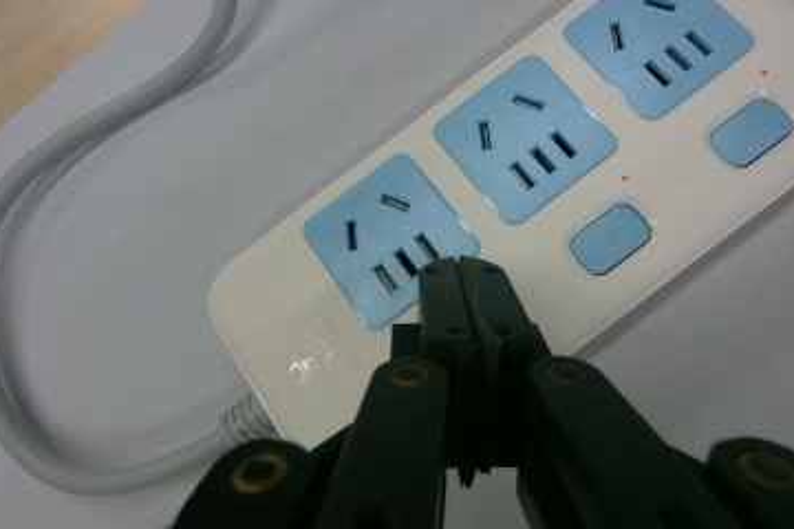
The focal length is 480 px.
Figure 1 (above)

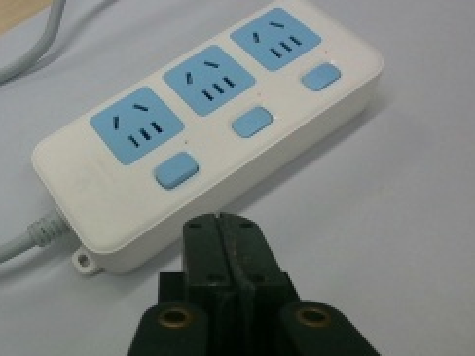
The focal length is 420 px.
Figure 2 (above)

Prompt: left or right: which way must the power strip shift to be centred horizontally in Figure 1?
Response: Left

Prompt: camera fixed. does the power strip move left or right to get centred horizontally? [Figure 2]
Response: Right

